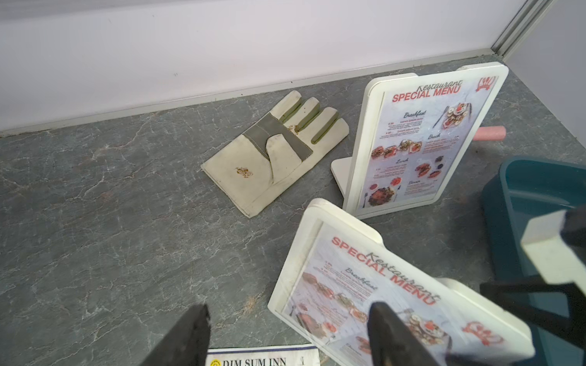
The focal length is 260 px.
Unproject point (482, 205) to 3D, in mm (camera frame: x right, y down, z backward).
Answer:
(322, 34, -460)

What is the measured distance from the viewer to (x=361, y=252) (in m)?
0.177

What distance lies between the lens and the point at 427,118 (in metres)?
0.316

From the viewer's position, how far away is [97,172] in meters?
0.430

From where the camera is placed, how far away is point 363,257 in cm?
17.7

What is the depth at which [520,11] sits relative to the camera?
0.623 meters

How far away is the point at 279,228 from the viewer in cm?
41.2

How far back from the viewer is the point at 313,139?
1.588ft

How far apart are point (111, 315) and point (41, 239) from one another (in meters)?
0.162

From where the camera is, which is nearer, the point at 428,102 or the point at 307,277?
the point at 307,277

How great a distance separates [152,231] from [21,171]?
0.261 metres

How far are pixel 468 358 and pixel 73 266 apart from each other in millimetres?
467

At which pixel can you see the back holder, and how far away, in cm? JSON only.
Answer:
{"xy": [368, 136], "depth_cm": 31.1}

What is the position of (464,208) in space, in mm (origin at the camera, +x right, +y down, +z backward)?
(290, 40, -455)

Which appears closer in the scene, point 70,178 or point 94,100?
point 70,178

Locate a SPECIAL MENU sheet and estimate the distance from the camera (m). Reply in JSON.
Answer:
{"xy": [381, 283], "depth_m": 0.180}

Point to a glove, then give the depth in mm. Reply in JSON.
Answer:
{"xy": [270, 155], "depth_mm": 461}

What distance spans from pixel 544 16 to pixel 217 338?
2.980 feet

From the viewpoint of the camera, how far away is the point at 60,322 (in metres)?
0.333
